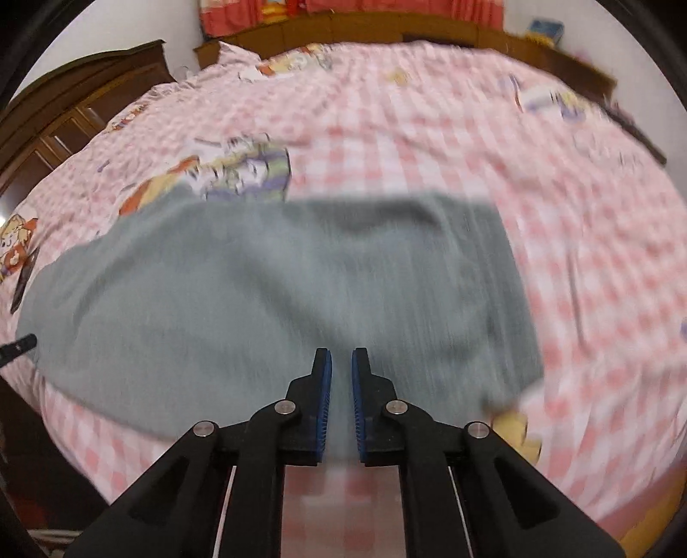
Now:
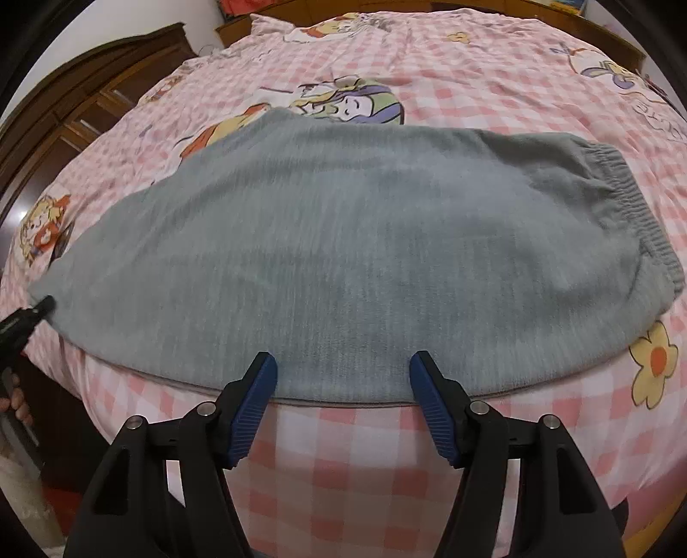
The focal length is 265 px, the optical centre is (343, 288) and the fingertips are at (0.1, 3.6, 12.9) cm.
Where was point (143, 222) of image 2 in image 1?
[82, 279]
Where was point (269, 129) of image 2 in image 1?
[170, 206]
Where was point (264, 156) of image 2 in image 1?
[159, 234]
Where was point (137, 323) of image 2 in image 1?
[78, 365]
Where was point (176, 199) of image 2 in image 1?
[102, 266]
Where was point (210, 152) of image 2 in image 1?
[130, 219]
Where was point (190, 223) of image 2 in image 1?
[107, 289]
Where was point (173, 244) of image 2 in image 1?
[97, 305]
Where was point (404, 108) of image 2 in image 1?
[291, 176]
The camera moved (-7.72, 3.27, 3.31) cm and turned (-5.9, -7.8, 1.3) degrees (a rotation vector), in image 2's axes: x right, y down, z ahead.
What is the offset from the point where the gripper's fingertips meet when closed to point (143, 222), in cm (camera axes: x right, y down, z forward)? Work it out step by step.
In image 1: (82, 279)
Lens distortion: too large to triangulate
Depth by eye ≈ 18.4 cm
Right of the camera ≈ -18.3 cm
Down from the camera ≈ -6.1 cm
Offset = (right, down, depth) - fingertips = (-18.3, -6.1, 18.4) - (0.1, 3.6, 12.9) = (-18.4, -9.7, 5.5) cm
Would the fingertips close on that exact spot? no
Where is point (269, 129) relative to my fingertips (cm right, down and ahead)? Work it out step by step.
In image 1: (170, 206)
Lens distortion: too large to triangulate
Depth by eye ≈ 17.9 cm
Right of the camera ≈ -6.0 cm
Down from the camera ≈ -12.8 cm
Offset = (right, down, depth) - fingertips = (-6.0, -12.8, 17.9) - (0.1, 3.6, 12.9) = (-6.1, -16.4, 5.0) cm
Would the fingertips close on that exact spot? no
